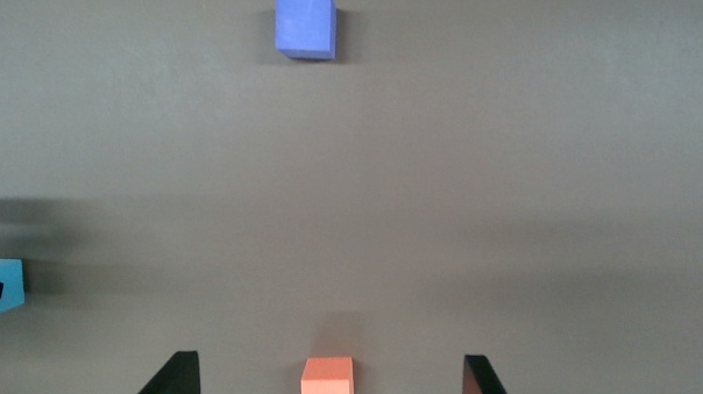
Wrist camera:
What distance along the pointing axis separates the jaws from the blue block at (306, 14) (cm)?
35.0 centimeters
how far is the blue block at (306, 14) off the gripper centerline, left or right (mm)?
Left: 49 millimeters
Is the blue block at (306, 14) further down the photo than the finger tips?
No
